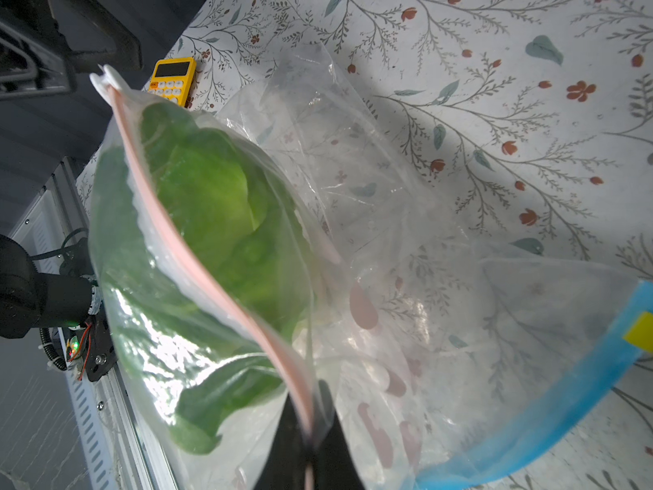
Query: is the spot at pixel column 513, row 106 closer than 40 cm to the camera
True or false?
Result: true
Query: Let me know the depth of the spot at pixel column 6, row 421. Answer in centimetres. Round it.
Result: 39 cm
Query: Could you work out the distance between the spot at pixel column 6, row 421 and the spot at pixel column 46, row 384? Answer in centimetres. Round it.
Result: 10 cm
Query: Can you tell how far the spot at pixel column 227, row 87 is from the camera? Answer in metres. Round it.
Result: 0.37 m
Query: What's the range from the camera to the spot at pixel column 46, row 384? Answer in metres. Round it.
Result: 0.37 m
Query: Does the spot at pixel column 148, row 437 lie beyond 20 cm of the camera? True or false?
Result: true
